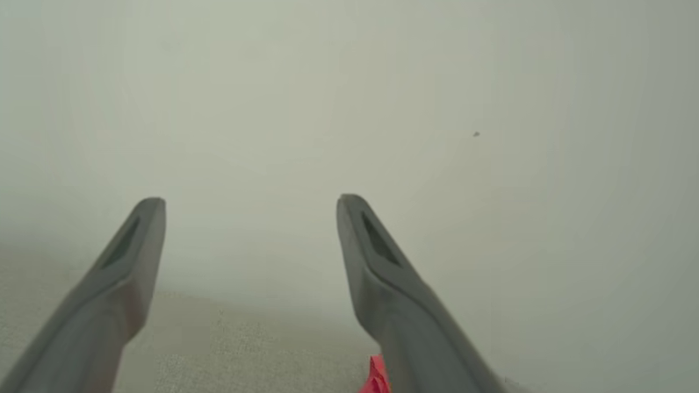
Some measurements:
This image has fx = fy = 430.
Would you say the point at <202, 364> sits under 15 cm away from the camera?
No.
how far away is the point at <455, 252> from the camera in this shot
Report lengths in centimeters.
Approx. 54.4 cm.
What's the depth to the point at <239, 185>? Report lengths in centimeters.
Approx. 49.9 cm.
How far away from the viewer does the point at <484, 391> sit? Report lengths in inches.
Approx. 2.6 in.
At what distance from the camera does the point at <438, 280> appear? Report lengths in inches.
Approx. 21.8 in.
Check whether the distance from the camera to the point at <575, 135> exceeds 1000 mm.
No.
